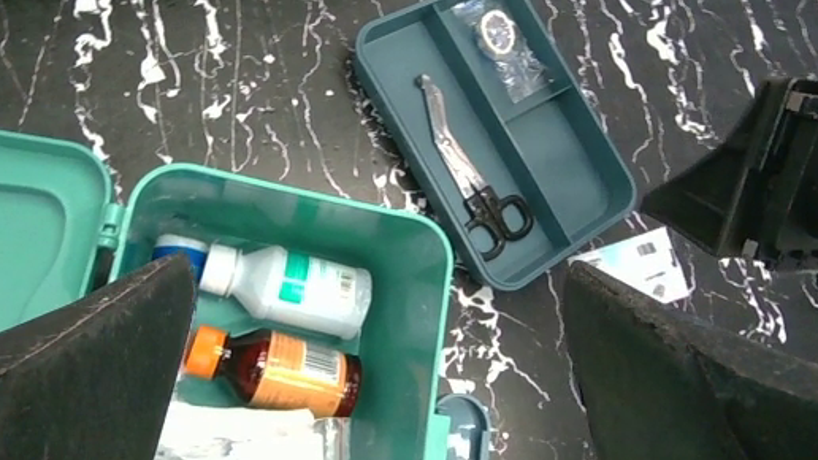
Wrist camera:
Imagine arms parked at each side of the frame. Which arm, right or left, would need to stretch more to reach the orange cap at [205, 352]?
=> right
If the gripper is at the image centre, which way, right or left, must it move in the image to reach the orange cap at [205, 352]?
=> left
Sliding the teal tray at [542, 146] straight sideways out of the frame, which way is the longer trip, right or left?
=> left
